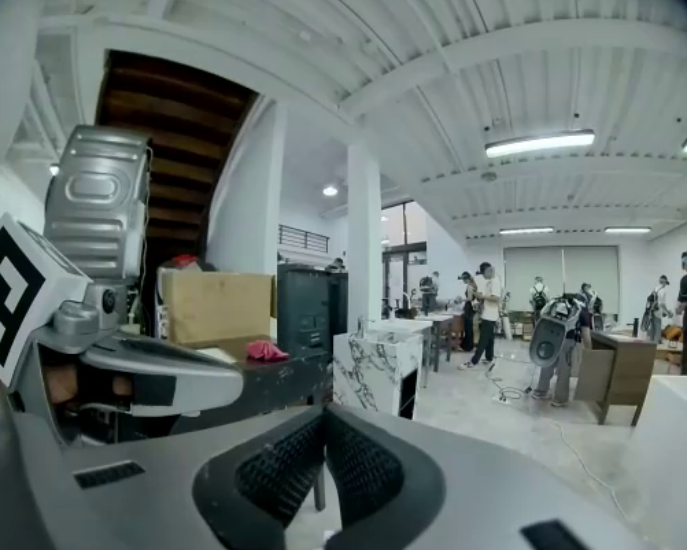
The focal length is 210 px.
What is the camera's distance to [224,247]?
2016 mm

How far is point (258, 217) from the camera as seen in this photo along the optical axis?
1465mm

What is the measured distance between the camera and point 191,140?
1525 mm

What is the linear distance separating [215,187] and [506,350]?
224.61 inches

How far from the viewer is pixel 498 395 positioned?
1.850m

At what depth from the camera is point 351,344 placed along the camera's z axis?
1243mm

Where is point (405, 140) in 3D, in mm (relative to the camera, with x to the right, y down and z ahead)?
(781, -1687, 2399)

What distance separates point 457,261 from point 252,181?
470.5cm

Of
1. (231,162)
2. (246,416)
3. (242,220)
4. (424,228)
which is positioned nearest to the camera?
(246,416)

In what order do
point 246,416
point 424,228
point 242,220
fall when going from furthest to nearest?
point 424,228
point 242,220
point 246,416

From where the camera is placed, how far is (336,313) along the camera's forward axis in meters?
2.235

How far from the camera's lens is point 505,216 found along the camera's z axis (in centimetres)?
398.3

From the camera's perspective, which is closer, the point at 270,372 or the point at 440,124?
the point at 270,372

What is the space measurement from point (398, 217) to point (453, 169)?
106.36 inches

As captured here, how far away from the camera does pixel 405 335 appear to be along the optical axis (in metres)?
1.469

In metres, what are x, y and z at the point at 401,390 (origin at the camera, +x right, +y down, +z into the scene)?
(0.357, 0.680, 1.118)

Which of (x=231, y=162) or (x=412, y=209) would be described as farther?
(x=412, y=209)

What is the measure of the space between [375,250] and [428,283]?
3.305 metres

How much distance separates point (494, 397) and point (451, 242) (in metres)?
3.796

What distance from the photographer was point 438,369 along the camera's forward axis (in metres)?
2.801

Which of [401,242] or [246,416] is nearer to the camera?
[246,416]

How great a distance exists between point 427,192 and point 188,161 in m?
3.463

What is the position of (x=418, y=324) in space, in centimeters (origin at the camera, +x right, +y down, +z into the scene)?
(79.7, 50.4, 209.5)
